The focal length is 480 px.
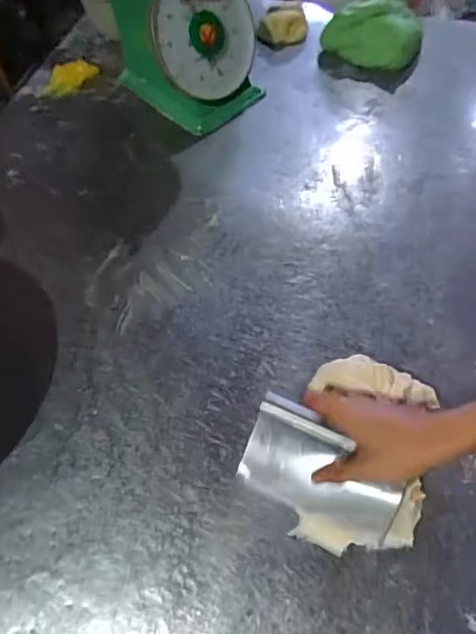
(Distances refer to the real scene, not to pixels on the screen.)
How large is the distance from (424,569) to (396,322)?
291 mm

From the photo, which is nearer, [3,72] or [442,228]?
[442,228]

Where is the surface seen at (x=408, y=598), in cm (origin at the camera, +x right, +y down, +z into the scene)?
(16.9, 28.0, 48.1)

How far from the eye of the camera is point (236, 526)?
1.689 ft

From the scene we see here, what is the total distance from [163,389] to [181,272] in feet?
0.574

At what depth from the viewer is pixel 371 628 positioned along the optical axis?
1.536 feet

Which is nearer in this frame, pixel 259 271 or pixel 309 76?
pixel 259 271

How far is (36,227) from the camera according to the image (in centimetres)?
70.0

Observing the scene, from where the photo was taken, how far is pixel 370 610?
477mm

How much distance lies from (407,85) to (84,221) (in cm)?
62.5

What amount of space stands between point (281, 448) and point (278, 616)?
167mm

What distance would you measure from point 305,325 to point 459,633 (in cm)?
36.3

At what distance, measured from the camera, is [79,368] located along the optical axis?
610mm

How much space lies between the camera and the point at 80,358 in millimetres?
617

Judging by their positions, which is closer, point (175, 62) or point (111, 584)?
point (111, 584)

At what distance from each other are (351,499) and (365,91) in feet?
2.387

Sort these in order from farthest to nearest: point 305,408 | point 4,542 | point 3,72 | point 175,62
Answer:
point 3,72 > point 175,62 > point 4,542 > point 305,408

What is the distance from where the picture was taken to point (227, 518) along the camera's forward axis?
519mm

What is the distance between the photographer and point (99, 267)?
0.684m

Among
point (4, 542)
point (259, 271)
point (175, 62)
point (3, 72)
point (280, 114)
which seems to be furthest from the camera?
point (3, 72)

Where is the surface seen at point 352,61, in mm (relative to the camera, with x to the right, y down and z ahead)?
(217, -483, 915)

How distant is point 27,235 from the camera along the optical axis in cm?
68.7

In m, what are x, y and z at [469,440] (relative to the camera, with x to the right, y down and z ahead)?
(0.182, 0.098, 0.381)
